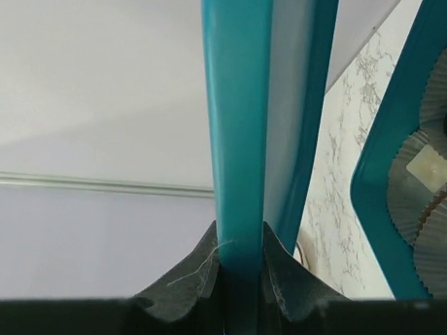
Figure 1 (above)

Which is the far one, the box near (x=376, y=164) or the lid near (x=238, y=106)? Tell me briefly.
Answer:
That's the box.
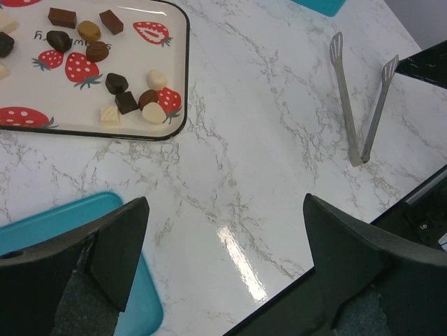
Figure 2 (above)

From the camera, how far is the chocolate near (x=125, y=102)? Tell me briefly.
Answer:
39.4 cm from the camera.
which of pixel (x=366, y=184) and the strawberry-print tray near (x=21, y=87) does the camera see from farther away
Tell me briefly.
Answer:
The more distant is pixel (x=366, y=184).
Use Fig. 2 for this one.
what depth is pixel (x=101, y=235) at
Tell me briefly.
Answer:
Roughly 9.5 cm.
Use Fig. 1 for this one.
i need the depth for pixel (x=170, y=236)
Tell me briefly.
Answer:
It's about 112.1 cm away.
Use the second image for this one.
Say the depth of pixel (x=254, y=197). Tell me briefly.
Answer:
Looks like 41.7 cm.
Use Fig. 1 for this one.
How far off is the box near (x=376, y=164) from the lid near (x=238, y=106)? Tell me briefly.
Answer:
I'd say 25.0 cm.
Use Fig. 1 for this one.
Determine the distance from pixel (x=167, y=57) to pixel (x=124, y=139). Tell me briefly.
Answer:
Best guess: 32.4 cm.
